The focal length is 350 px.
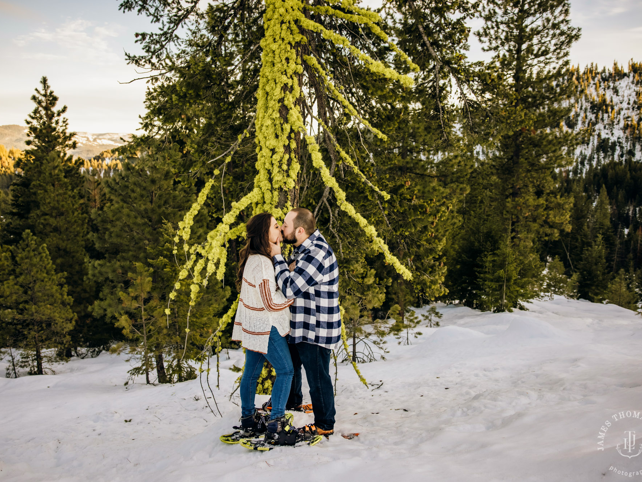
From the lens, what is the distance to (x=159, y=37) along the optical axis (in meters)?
4.48

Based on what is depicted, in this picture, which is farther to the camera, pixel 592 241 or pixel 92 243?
pixel 592 241

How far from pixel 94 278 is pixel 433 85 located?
16.9m

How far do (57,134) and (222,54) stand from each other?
24972 mm

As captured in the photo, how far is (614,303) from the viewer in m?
31.4

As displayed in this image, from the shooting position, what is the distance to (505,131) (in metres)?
5.56

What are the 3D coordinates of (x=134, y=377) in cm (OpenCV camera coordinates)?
(-747, 545, 1386)

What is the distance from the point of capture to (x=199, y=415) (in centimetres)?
584

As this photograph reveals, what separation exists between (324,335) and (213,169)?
10.1 ft

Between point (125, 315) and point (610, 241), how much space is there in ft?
213

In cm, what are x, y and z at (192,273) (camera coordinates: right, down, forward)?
(-121, 31, 329)

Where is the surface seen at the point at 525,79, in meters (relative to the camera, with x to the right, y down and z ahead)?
(9.27, -7.30, 16.32)

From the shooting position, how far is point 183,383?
8262 mm

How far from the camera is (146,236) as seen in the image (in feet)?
50.0

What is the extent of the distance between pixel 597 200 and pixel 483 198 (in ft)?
228

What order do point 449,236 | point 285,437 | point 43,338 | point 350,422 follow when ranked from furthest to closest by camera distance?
1. point 449,236
2. point 43,338
3. point 350,422
4. point 285,437

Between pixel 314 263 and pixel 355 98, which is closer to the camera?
pixel 314 263

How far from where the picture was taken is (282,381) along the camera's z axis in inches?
127

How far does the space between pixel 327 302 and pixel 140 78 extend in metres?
3.39

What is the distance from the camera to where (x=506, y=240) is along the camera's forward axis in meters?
16.2

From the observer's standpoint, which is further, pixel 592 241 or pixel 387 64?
pixel 592 241

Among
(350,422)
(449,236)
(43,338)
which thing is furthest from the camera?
(449,236)

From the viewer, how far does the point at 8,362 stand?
59.7 feet
